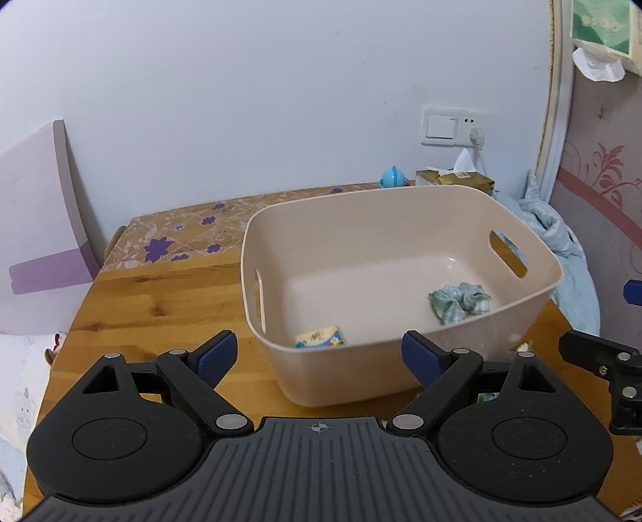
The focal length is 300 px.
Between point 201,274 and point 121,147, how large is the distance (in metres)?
0.360

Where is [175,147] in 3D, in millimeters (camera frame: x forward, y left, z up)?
(525, 295, 237)

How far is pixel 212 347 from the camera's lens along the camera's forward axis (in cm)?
11.5

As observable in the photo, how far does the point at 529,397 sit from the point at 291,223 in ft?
1.018

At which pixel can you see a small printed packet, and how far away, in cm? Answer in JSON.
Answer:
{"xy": [320, 336], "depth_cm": 30.2}

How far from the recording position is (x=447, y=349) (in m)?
0.209

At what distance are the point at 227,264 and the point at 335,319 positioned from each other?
0.194 m

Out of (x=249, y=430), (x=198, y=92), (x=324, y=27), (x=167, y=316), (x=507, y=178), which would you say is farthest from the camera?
(x=507, y=178)

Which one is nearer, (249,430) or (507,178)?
(249,430)

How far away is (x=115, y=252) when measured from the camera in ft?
1.604

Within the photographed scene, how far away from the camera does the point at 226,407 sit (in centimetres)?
6.7

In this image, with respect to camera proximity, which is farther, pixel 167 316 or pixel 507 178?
pixel 507 178

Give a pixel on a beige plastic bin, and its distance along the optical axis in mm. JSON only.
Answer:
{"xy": [401, 201], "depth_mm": 357}

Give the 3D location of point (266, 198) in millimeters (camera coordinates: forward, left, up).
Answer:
(605, 112, 134)

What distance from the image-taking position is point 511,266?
0.404 m

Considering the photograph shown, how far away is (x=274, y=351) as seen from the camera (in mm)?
187

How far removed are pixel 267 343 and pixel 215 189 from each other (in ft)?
1.645

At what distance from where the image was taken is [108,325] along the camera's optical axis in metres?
0.347

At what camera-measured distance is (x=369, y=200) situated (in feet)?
1.145

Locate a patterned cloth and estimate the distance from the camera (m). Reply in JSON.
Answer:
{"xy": [181, 237], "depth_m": 0.511}

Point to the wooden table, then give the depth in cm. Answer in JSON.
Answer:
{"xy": [153, 305], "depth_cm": 37.7}

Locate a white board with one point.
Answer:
[36,225]

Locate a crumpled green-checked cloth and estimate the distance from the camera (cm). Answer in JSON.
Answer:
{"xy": [460, 301], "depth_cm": 30.9}
